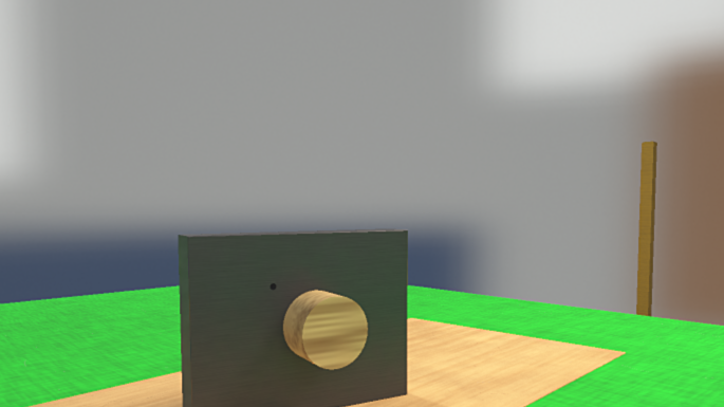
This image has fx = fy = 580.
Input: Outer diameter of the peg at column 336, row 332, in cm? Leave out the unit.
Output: 4.2
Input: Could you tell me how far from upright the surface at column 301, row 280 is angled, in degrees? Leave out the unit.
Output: 0
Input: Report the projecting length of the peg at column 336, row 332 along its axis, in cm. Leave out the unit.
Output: 2.7
